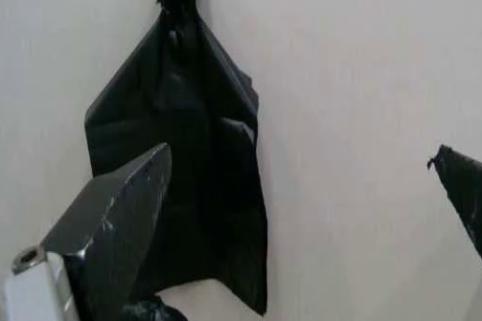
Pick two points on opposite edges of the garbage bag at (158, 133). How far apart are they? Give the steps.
Real span ≈ 25.5 cm
Edge pixels: (87, 139), (257, 126)
Apparent span = √((257 − 87)² + (139 − 126)²) = 170 px
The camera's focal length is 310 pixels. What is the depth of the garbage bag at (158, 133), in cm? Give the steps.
Distance from the camera = focal length × real span / apparent span = 310 × 25.5 / 170 = 46.5 cm
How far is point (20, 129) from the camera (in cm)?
53.1
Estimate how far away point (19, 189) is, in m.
0.55
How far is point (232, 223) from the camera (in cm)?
50.3
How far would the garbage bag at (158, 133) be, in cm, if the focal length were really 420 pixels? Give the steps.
Distance from the camera = focal length × real span / apparent span = 420 × 25.5 / 170 = 63.0 cm
